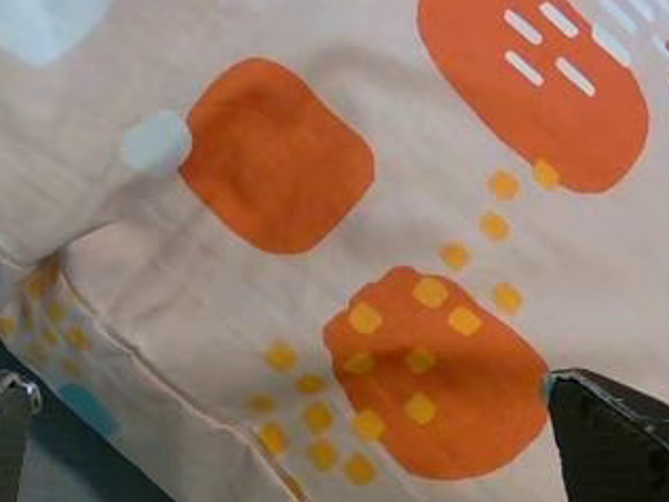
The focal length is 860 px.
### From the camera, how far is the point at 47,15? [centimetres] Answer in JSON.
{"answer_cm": 26.9}

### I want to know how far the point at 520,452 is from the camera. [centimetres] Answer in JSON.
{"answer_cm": 28.1}

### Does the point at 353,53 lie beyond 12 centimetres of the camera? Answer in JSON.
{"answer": true}

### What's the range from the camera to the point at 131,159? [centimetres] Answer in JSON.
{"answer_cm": 26.7}

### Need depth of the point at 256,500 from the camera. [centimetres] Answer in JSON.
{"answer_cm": 28.8}

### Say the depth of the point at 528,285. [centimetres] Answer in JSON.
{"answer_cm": 28.9}

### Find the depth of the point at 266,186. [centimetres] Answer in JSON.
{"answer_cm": 27.8}

